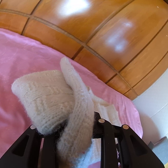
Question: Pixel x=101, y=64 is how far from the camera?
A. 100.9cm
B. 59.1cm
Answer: B

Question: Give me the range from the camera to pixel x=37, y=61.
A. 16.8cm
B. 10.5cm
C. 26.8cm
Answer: C

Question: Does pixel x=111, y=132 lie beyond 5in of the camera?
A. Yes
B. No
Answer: B

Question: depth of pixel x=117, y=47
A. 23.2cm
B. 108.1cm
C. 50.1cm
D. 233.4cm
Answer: C

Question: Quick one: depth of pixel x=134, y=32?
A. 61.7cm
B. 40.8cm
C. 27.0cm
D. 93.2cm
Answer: B

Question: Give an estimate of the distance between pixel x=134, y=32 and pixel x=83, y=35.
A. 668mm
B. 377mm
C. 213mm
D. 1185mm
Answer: B

